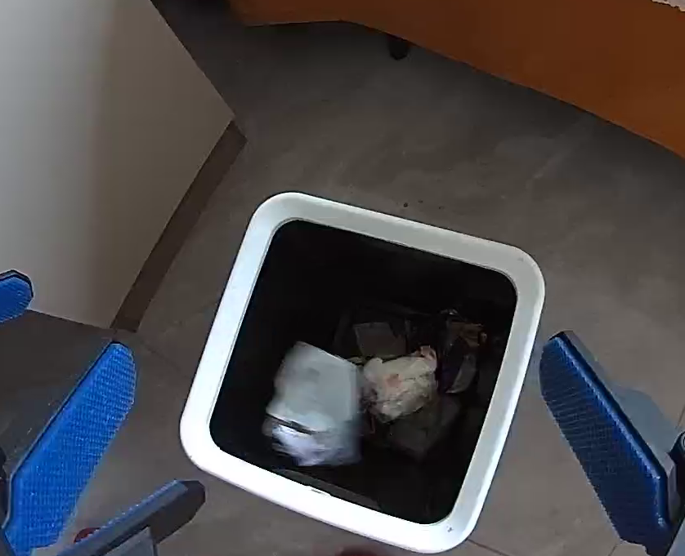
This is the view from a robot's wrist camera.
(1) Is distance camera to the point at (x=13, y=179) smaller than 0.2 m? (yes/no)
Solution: no
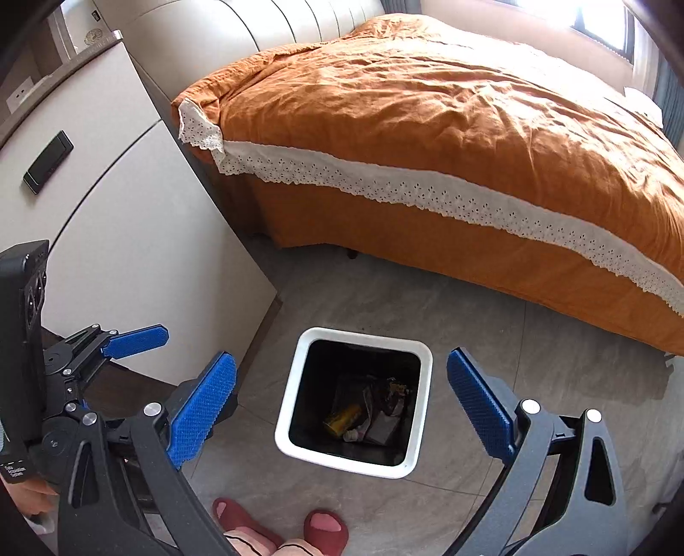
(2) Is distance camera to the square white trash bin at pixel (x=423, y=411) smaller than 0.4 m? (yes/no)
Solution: yes
